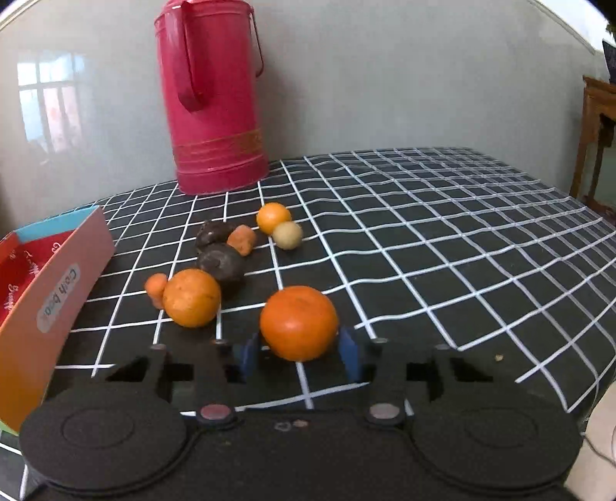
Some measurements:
### farther from camera: the thermos or the spot at x=391, y=114? Format: JSON
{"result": "spot at x=391, y=114"}

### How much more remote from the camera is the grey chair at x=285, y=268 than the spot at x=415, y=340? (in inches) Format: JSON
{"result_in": null}

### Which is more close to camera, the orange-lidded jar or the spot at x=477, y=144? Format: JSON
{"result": null}

### What's the spatial distance between the table at x=443, y=238 and the spot at x=346, y=20? (in inches) Format: JSON
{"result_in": 18.0}

### The box — depth? (in inches) Format: JSON
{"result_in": 6.4}

